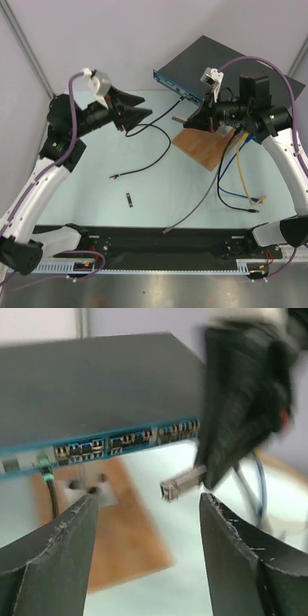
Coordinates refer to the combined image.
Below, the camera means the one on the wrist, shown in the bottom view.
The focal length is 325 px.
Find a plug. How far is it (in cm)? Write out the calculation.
Position in the image: (180, 484)
Opposite edges: (179, 473), (188, 491)
Span in pixels = √((188 - 179)² + (491 - 473)²) = 20 px
Physical span ≈ 1.6 cm
Distance = focal length × physical span / span in pixels = 325 × 1.6 / 20 = 26.0 cm
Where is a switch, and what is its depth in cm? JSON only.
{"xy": [49, 388], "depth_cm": 45.9}
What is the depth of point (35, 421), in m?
0.40
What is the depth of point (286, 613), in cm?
5.6
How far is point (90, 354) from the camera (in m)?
0.55
